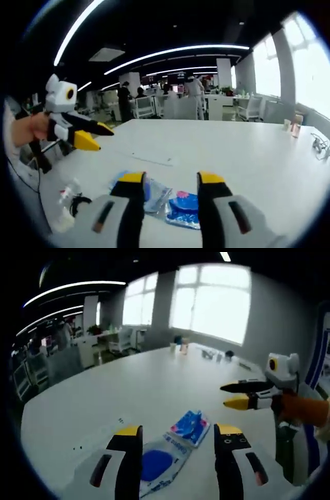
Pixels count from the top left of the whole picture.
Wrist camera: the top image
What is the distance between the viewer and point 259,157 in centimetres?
35.2

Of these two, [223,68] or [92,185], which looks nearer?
[92,185]

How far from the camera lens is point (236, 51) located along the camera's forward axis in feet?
10.542

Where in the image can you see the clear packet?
[153, 194]

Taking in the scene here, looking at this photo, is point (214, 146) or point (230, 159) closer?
point (230, 159)

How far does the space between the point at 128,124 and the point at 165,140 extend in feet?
1.925

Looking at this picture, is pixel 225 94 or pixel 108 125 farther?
pixel 108 125

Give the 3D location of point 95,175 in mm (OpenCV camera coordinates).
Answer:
(-329, 221, 355)

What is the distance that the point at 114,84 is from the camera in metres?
5.381

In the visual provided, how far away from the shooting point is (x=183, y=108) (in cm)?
126.8

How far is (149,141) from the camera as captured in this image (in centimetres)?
64.3

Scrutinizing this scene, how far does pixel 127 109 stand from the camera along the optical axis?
3.596 meters

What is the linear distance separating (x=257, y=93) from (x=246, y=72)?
1.300 m

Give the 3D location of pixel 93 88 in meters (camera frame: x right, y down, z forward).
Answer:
(-4.128, -1.998, 4.500)

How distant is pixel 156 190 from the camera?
11.22 inches

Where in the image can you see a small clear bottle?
[66,196]

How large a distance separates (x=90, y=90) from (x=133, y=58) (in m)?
2.961

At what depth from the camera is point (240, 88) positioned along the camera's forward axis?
14.041ft

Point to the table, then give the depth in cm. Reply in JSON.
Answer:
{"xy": [242, 150], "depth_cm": 43.6}

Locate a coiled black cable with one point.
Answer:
(78,202)

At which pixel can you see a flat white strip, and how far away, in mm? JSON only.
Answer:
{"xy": [153, 157], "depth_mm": 486}

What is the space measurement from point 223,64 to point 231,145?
5.276 meters
